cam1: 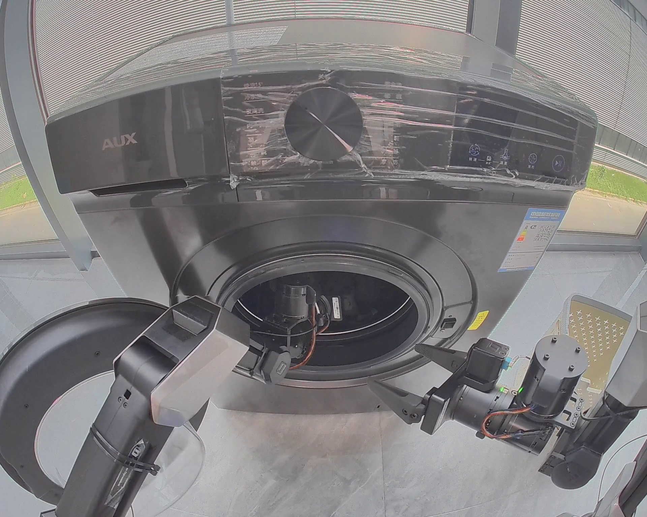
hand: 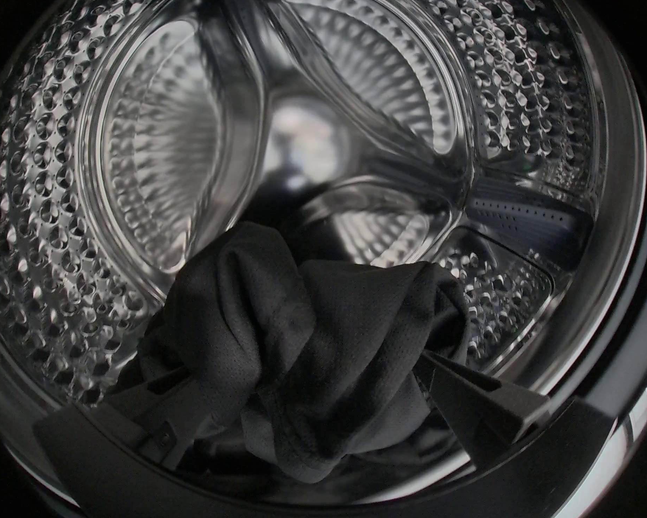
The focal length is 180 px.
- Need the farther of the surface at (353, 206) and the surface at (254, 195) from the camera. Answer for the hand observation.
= surface at (353, 206)
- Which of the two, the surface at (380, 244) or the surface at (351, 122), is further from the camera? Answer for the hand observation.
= surface at (380, 244)
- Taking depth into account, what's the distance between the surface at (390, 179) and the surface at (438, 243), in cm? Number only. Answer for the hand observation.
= 16.0
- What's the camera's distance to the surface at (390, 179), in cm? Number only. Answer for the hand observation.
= 18.3
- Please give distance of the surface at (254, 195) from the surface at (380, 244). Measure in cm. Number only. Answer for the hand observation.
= 17.3
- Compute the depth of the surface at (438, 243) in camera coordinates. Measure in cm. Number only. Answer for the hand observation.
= 27.3
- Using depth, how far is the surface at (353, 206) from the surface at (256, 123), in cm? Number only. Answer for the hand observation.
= 12.1
